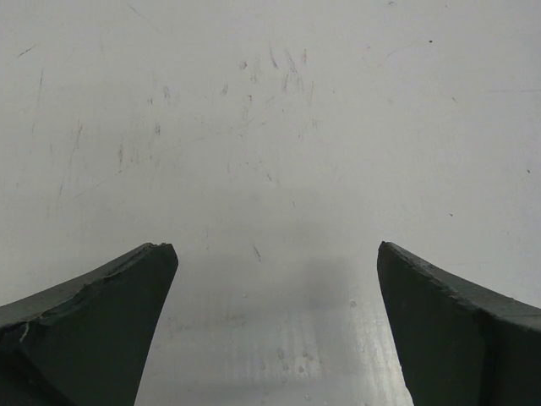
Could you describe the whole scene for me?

The view looks onto a pale, whitish-grey surface covered in small scratches, scuffs and dark specks. Two dark gripper fingers reach in from the lower left and lower right corners. Nothing is held between them, and no other objects are resting on the surface.

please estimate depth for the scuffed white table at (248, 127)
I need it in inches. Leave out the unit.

9.1

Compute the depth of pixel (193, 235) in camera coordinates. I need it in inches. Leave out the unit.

8.2

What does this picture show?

It shows the two dark fingers of a gripper, open and empty, in front of a bare, scuffed, whitish surface.

